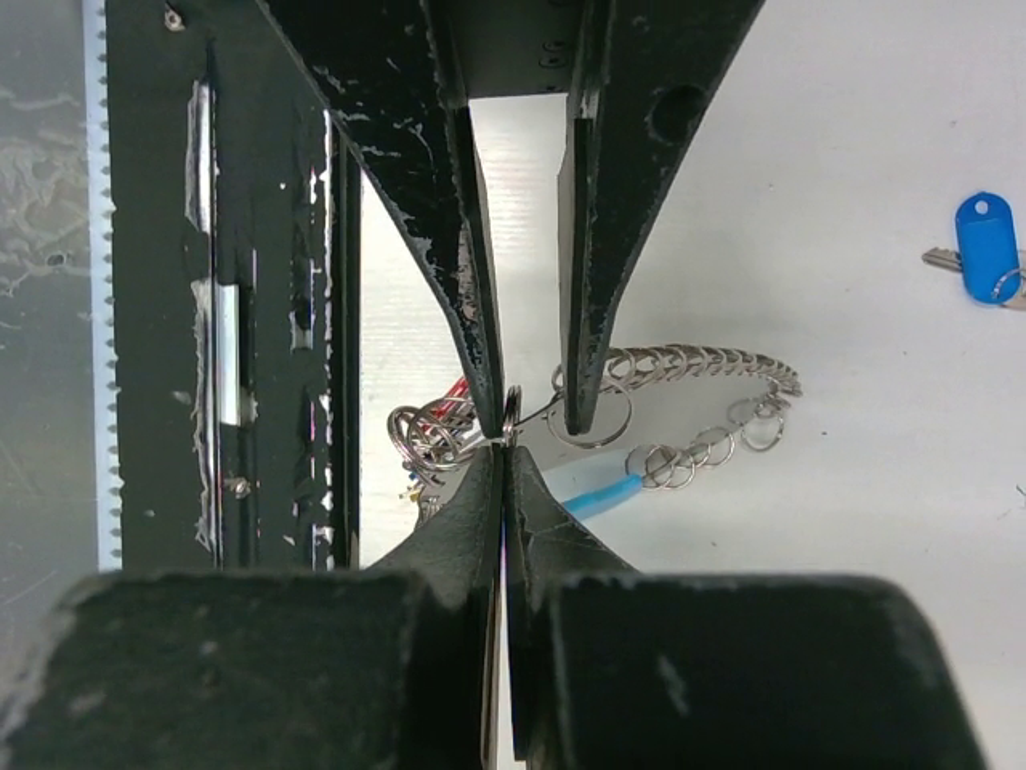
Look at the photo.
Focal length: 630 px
Q: distance camera the blue tag at 985,228
A: Approximately 269 mm
Q: Tell me the actual length of the blue tag at 985,228.
A: Approximately 49 mm
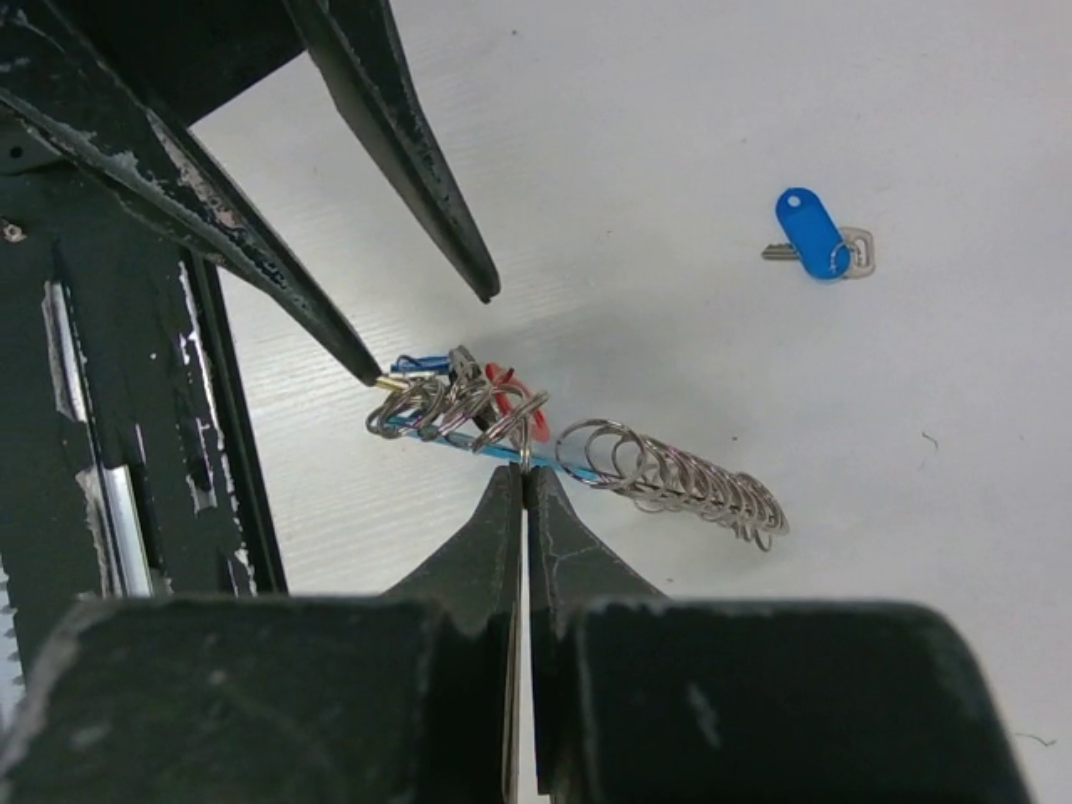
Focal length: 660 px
Q: distance camera the silver key at 858,238
A: Approximately 311 mm
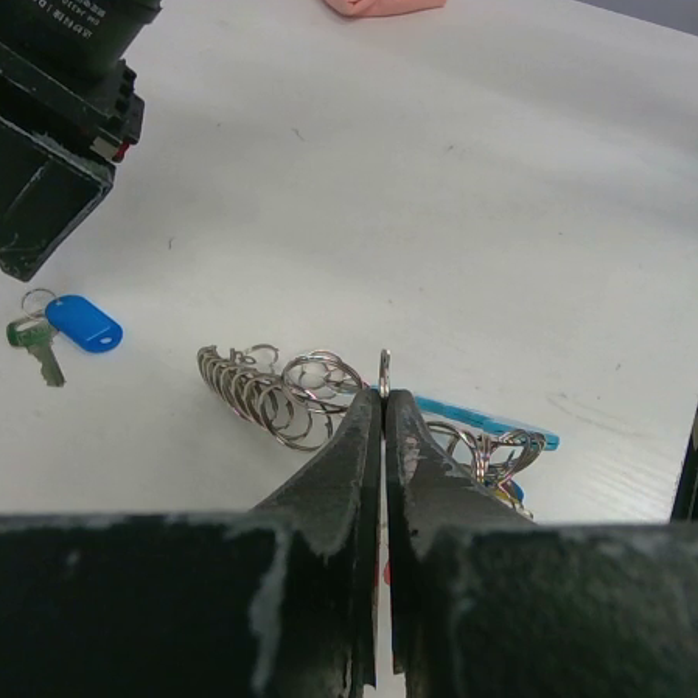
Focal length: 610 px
Q: distance camera the blue tag at 70,316
A: Approximately 315 mm
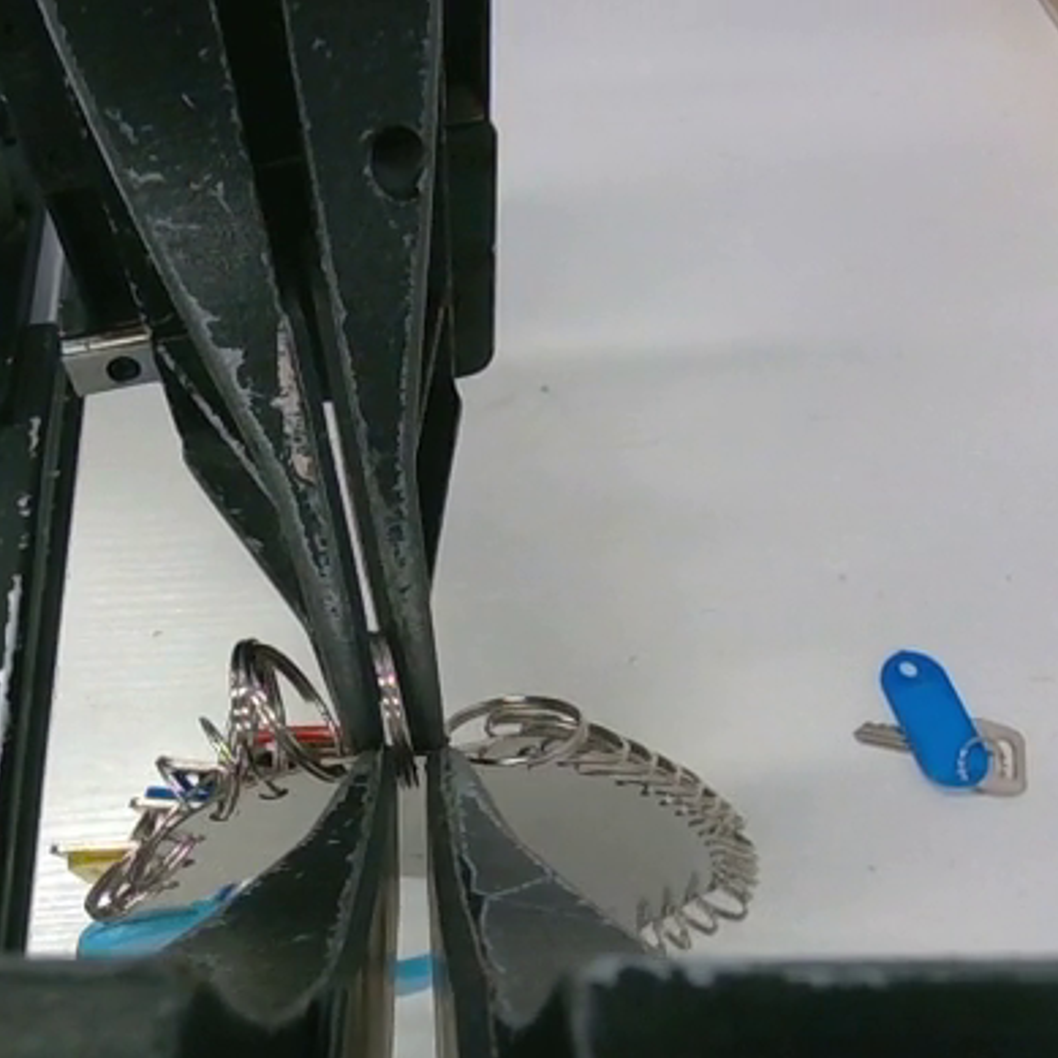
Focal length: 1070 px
Q: distance camera the silver key at 1004,741
A: Approximately 336 mm
